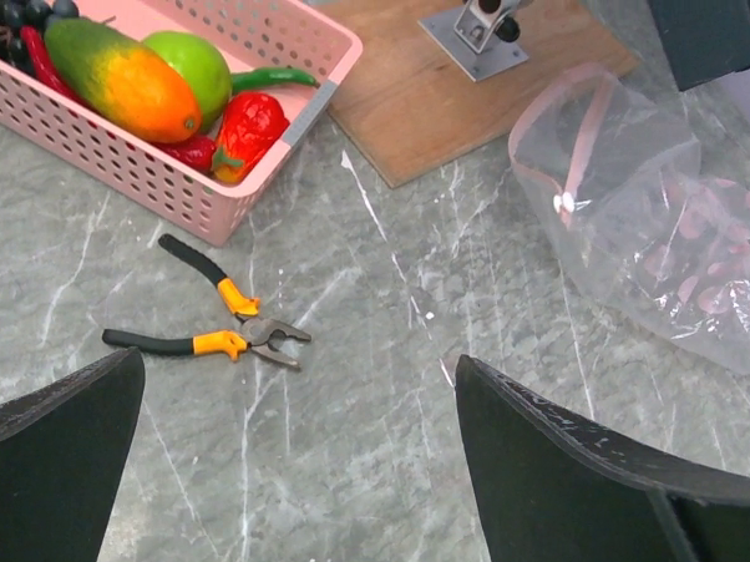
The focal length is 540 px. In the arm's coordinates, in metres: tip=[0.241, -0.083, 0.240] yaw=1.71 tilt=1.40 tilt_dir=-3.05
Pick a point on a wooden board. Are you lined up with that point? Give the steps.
Wooden board: at (416, 115)
Going straight down, the gripper lands at: (221, 495)
Error right in the picture ~ 0.154 m
Error up in the picture ~ 0.361 m
Picture right, in the arm's axes = (cos(yaw), sin(yaw)) = (cos(1.71), sin(1.71)) = (-0.139, 0.990)
Picture up, in the arm's axes = (-sin(yaw), cos(yaw)) = (-0.990, -0.139)
Move = error right * picture right + error up * picture up = 0.154 * (-0.139, 0.990) + 0.361 * (-0.990, -0.139) = (-0.379, 0.102) m
Goal = tip + move = (0.241, -0.083) + (-0.379, 0.102) = (-0.138, 0.019) m
Length of the move = sqrt((-0.379)**2 + 0.102**2) = 0.392 m
Lined up (within 0.02 m)? 0.392 >= 0.02, so no
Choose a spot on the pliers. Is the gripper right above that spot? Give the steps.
Pliers: at (262, 330)
Going straight down, the gripper lands at: (221, 495)
Error right in the picture ~ 0.018 m
Error up in the picture ~ 0.113 m
Picture right, in the arm's axes = (cos(yaw), sin(yaw)) = (cos(1.71), sin(1.71)) = (-0.139, 0.990)
Picture up, in the arm's axes = (-sin(yaw), cos(yaw)) = (-0.990, -0.139)
Move = error right * picture right + error up * picture up = 0.018 * (-0.139, 0.990) + 0.113 * (-0.990, -0.139) = (-0.114, 0.002) m
Goal = tip + move = (0.241, -0.083) + (-0.114, 0.002) = (0.127, -0.081) m
Length of the move = sqrt((-0.114)**2 + 0.002**2) = 0.114 m
Lined up (within 0.02 m)? 0.114 >= 0.02, so no
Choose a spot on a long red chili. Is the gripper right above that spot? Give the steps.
Long red chili: at (45, 71)
Going straight down, the gripper lands at: (221, 495)
Error right in the picture ~ -0.157 m
Error up in the picture ~ 0.267 m
Picture right, in the arm's axes = (cos(yaw), sin(yaw)) = (cos(1.71), sin(1.71)) = (-0.139, 0.990)
Picture up, in the arm's axes = (-sin(yaw), cos(yaw)) = (-0.990, -0.139)
Move = error right * picture right + error up * picture up = -0.157 * (-0.139, 0.990) + 0.267 * (-0.990, -0.139) = (-0.243, -0.193) m
Goal = tip + move = (0.241, -0.083) + (-0.243, -0.193) = (-0.002, -0.276) m
Length of the move = sqrt((-0.243)**2 + (-0.193)**2) = 0.310 m
Lined up (within 0.02 m)? 0.310 >= 0.02, so no
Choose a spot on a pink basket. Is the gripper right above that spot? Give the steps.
Pink basket: at (265, 31)
Going straight down, the gripper lands at: (221, 495)
Error right in the picture ~ -0.004 m
Error up in the picture ~ 0.384 m
Picture right, in the arm's axes = (cos(yaw), sin(yaw)) = (cos(1.71), sin(1.71)) = (-0.139, 0.990)
Picture up, in the arm's axes = (-sin(yaw), cos(yaw)) = (-0.990, -0.139)
Move = error right * picture right + error up * picture up = -0.004 * (-0.139, 0.990) + 0.384 * (-0.990, -0.139) = (-0.380, -0.057) m
Goal = tip + move = (0.241, -0.083) + (-0.380, -0.057) = (-0.139, -0.140) m
Length of the move = sqrt((-0.380)**2 + (-0.057)**2) = 0.384 m
Lined up (within 0.02 m)? 0.384 >= 0.02, so no
